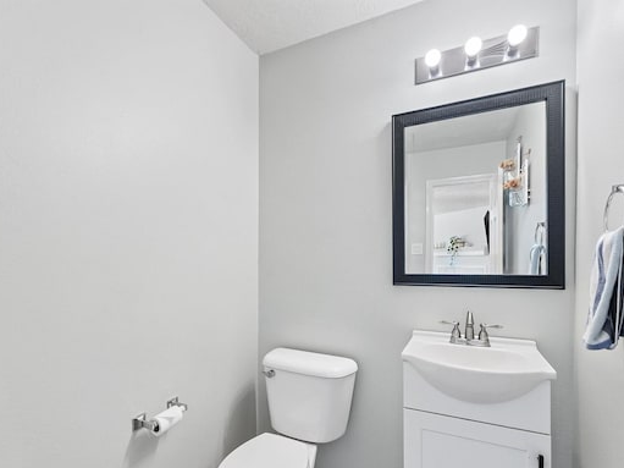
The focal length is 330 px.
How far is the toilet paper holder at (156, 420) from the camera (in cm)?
121.4
